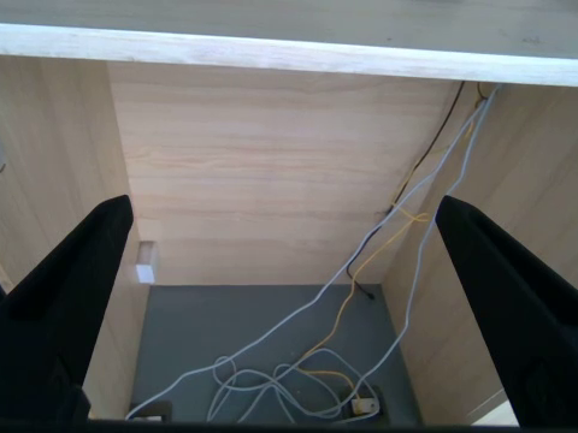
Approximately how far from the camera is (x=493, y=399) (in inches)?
32.23

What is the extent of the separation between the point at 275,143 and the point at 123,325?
0.516m

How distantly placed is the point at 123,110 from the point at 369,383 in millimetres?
888

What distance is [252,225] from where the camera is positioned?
3.383 ft

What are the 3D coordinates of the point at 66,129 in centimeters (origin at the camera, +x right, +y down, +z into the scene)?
(-27.7, -10.9, 49.5)

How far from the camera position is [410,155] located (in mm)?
946

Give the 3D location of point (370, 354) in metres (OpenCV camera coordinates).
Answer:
(0.223, 0.380, 1.120)

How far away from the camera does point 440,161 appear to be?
37.57 inches

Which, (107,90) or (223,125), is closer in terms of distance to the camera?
(107,90)

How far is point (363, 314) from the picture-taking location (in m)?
1.189

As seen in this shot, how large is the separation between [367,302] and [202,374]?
51.5 centimetres

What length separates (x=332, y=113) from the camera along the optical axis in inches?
33.30

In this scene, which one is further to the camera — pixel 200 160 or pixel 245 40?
pixel 200 160

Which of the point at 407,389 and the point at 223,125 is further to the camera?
the point at 407,389

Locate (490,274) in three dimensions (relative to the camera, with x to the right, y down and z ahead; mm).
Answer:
(51, 15, 107)

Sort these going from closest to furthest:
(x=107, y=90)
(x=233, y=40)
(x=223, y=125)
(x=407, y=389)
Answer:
(x=233, y=40), (x=107, y=90), (x=223, y=125), (x=407, y=389)

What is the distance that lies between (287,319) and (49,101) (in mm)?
864

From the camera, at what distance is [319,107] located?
2.730ft

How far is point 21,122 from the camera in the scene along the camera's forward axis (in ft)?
1.208

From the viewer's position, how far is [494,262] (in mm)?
106

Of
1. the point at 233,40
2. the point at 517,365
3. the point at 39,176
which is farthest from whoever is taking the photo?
the point at 39,176

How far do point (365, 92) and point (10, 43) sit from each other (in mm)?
718

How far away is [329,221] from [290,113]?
0.338m
